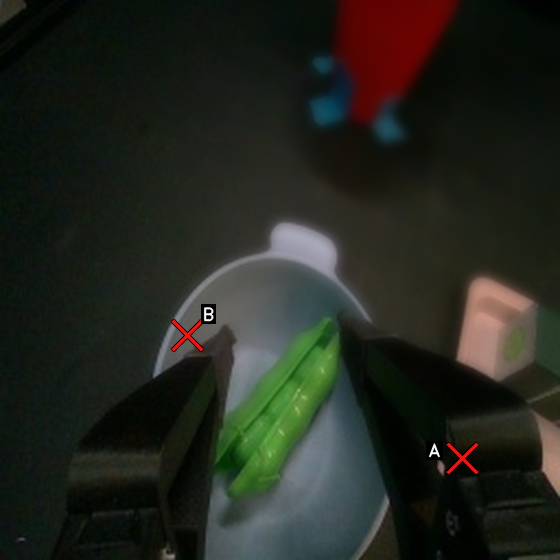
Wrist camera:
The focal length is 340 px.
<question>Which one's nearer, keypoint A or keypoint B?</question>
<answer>keypoint A</answer>
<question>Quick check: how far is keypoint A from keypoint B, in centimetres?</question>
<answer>12.9 centimeters</answer>
